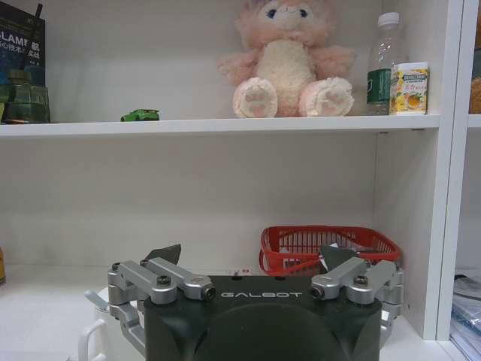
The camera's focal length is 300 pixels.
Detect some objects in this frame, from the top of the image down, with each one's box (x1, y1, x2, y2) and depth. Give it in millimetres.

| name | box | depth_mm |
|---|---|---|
| pink plush toy | [219, 0, 355, 117] | 514 |
| clear plastic bottle | [368, 13, 401, 115] | 500 |
| green glass jar | [0, 69, 50, 124] | 588 |
| green toy car | [121, 109, 159, 122] | 492 |
| red plastic basket | [259, 226, 401, 276] | 681 |
| white plastic container | [78, 288, 145, 361] | 390 |

